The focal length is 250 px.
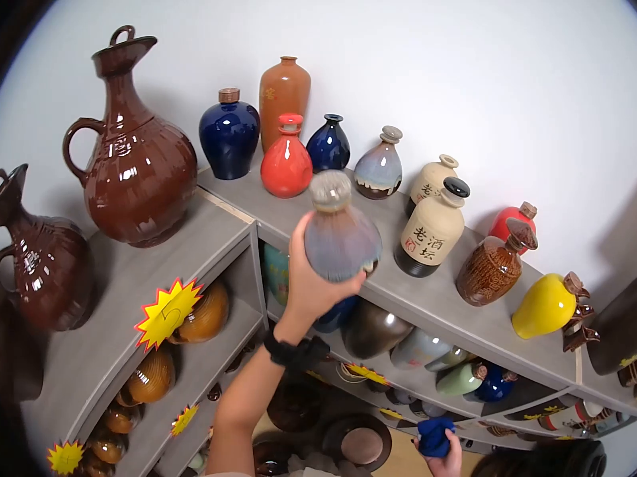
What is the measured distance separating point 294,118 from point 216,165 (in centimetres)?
22.9

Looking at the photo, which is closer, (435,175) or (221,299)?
(435,175)

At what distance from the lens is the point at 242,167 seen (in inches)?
21.80

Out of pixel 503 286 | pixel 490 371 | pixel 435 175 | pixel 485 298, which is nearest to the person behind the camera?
pixel 503 286

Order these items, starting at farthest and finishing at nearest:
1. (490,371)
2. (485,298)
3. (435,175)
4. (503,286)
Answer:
(490,371) → (435,175) → (485,298) → (503,286)

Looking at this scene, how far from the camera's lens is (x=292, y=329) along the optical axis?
30.5cm

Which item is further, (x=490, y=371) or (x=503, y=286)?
(x=490, y=371)

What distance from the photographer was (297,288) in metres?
0.308

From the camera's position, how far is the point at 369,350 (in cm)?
60.0

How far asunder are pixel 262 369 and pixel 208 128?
463 mm

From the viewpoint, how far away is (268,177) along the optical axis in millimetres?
484

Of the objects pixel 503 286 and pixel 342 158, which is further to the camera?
pixel 342 158

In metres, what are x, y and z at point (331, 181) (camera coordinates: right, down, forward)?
(0.013, -0.058, 0.247)

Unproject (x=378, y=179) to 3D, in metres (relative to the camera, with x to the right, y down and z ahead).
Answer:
(0.125, -0.126, 0.497)

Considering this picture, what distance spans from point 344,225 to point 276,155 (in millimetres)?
259

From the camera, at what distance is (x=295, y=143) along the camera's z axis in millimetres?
451

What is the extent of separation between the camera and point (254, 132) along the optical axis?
19.40 inches

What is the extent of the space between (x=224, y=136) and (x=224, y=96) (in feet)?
0.287

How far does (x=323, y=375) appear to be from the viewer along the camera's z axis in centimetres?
99.8

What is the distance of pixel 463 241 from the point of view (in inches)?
18.09

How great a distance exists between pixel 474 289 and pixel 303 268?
0.284 metres

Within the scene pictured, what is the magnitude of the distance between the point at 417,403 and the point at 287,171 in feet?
3.268

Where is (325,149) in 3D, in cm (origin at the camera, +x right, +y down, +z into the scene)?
(1.5, -20.9, 55.0)
